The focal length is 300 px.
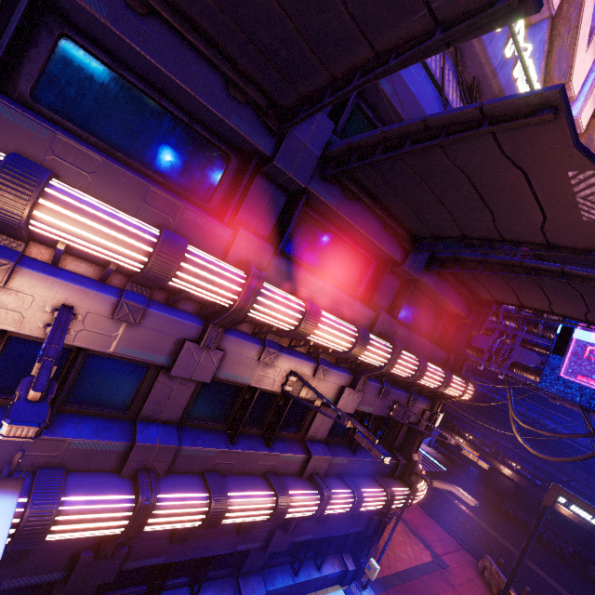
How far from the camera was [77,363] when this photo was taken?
5238 millimetres

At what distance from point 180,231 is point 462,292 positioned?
32.4ft

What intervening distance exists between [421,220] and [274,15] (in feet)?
17.5

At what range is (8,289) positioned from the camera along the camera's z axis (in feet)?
14.5

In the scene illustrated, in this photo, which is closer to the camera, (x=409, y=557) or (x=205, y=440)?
(x=205, y=440)

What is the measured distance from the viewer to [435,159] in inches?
205

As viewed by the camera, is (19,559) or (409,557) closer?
(19,559)

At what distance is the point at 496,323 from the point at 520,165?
15737 millimetres

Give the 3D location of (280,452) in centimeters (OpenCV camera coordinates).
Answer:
(-48, 431, 828)

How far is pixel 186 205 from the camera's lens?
17.7 ft

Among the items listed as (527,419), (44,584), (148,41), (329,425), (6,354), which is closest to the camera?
(148,41)

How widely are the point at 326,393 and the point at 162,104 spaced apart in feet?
25.5

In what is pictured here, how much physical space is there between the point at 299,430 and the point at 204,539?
11.8ft

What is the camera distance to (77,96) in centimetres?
480

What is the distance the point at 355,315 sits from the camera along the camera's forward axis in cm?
846

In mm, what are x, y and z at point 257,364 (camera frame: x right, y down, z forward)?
(-944, 1611, 7109)

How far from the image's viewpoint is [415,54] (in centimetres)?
334

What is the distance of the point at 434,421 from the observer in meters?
12.0

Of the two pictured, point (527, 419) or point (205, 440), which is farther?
point (527, 419)

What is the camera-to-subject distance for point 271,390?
751cm

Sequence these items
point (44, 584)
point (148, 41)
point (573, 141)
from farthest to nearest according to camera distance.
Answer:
1. point (44, 584)
2. point (148, 41)
3. point (573, 141)

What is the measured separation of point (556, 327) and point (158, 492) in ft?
62.8

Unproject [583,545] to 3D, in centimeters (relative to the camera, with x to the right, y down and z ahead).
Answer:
(2521, 2185, 2623)
